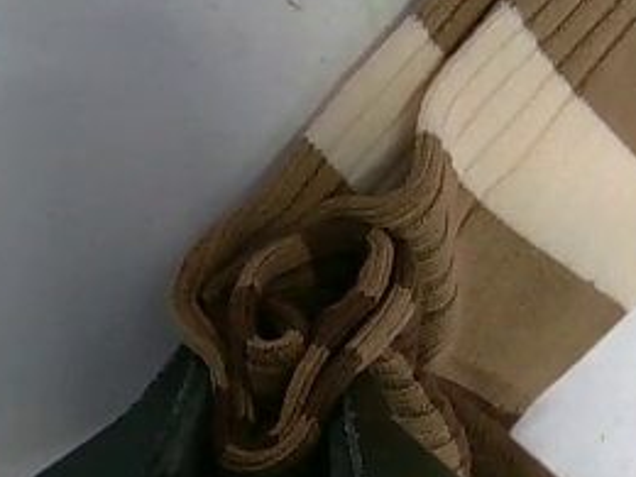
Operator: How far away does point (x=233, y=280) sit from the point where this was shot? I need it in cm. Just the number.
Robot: 14
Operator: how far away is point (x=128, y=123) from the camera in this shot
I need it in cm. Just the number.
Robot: 13
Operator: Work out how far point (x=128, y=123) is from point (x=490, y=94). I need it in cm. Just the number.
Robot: 6
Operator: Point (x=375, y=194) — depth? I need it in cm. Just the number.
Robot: 15
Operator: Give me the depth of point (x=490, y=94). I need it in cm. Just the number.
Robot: 15
